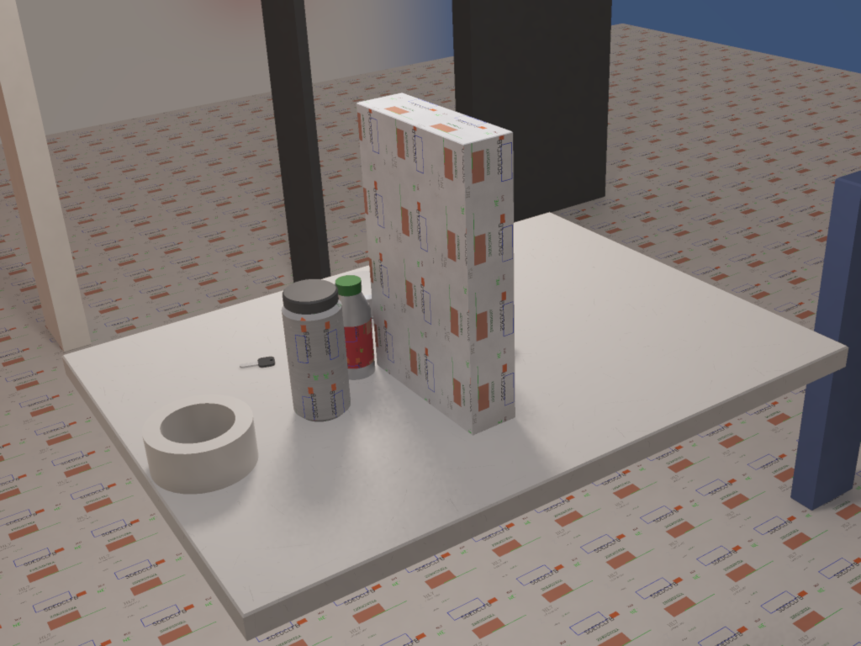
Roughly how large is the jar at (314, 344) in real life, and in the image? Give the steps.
Physical size ≈ 15.5 cm
Edges: (308, 279), (322, 420)
Apparent size = √((322 − 308)² + (420 − 279)²) = 142 px
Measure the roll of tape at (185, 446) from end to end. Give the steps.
Physical size ≈ 10.6 cm
Edges: (147, 453), (254, 435)
Apparent size = √((254 − 147)² + (453 − 435)²) = 109 px
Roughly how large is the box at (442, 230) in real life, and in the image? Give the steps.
Physical size ≈ 33.8 cm
Edges: (433, 104), (458, 424)
Apparent size = √((458 − 433)² + (424 − 104)²) = 321 px
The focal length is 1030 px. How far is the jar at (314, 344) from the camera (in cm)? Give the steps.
Distance from the camera = focal length × physical size / apparent size = 1030 × 15.5 / 142 = 112.4 cm
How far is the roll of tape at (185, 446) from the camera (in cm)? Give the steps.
Distance from the camera = focal length × physical size / apparent size = 1030 × 10.6 / 109 = 100.2 cm
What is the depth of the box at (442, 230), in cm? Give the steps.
Distance from the camera = focal length × physical size / apparent size = 1030 × 33.8 / 321 = 108.5 cm
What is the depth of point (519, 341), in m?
1.275
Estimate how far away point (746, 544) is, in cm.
221.8
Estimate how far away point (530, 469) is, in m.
1.034
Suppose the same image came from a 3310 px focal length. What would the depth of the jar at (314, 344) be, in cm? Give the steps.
Distance from the camera = focal length × physical size / apparent size = 3310 × 15.5 / 142 = 361.3 cm
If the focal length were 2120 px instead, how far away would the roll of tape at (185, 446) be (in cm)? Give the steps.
Distance from the camera = focal length × physical size / apparent size = 2120 × 10.6 / 109 = 206.2 cm
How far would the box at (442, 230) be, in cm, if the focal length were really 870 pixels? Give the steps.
Distance from the camera = focal length × physical size / apparent size = 870 × 33.8 / 321 = 91.6 cm
